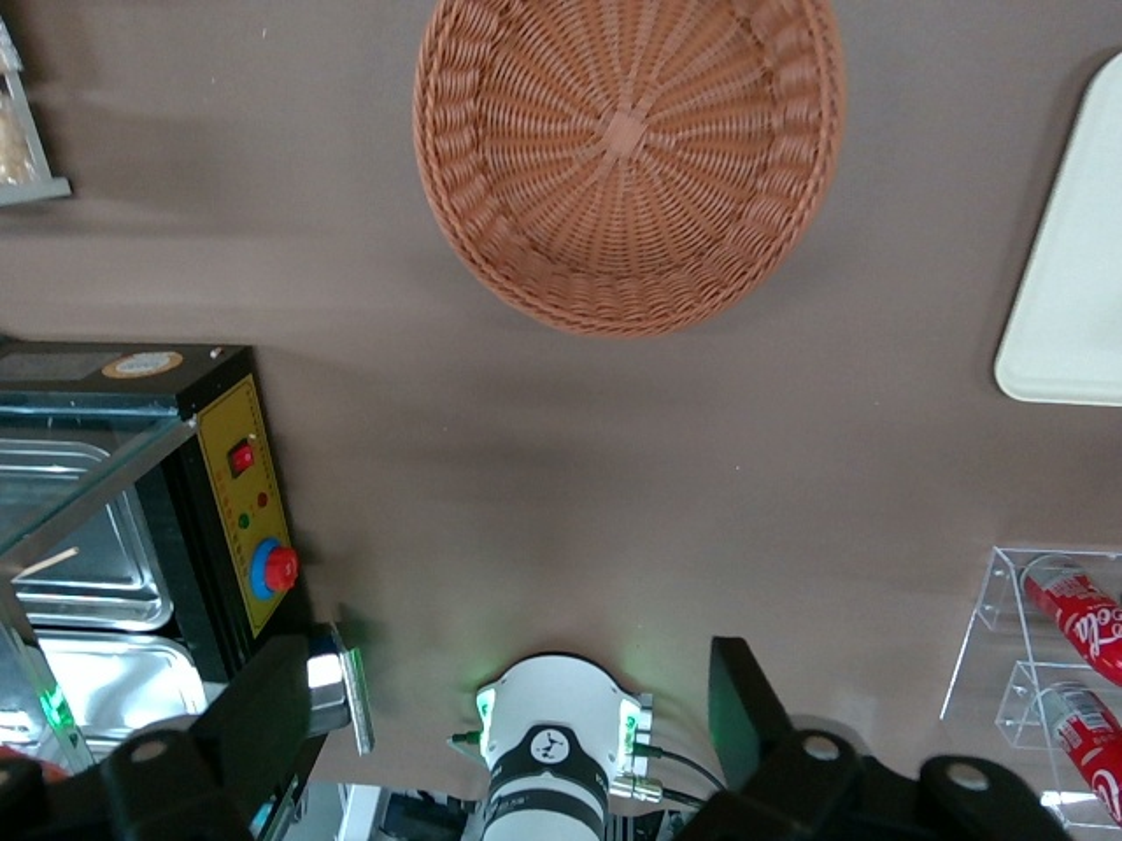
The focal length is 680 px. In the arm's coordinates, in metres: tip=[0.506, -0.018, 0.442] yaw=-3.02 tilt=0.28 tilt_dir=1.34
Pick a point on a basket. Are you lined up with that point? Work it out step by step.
Basket: at (630, 158)
Going straight down, the gripper lands at: (599, 274)
Error right in the image ≈ 0.023 m
Error up in the image ≈ 0.089 m
Image right, in the arm's axes = (cos(yaw), sin(yaw)) = (cos(-3.02), sin(-3.02)) = (-0.993, -0.121)
Image up, in the arm's axes = (-sin(yaw), cos(yaw)) = (0.121, -0.993)
Move = error right × image right + error up × image up = 0.023 × (-0.993, -0.121) + 0.089 × (0.121, -0.993) = (-0.012, -0.091) m
Target = tip + move = (0.506, -0.018) + (-0.012, -0.091) = (0.494, -0.109) m
Distance to move = √((-0.012)² + (-0.091)²) = 0.092 m
Lined up (within 0.02 m)? 0.092 ≥ 0.02, so no
